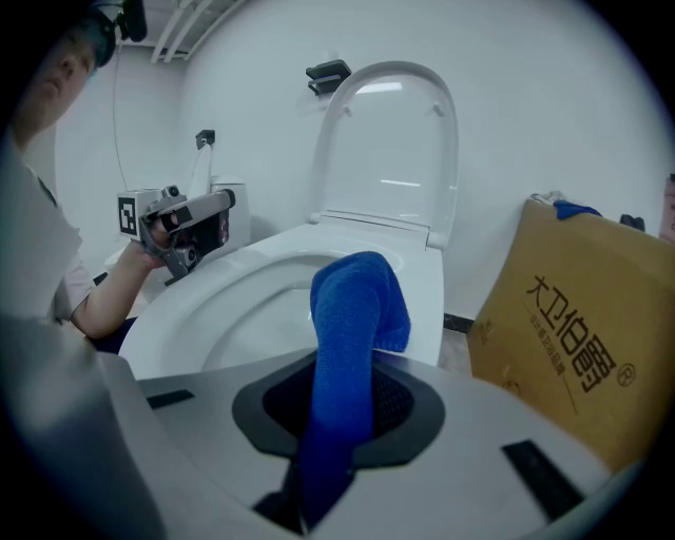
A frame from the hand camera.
| less depth (the cloth at (353,349) vs point (311,268)) | the cloth at (353,349) |
| d(point (370,297), point (368,130)) | 0.493 metres |
| point (487,280) depth estimate | 0.536 metres |
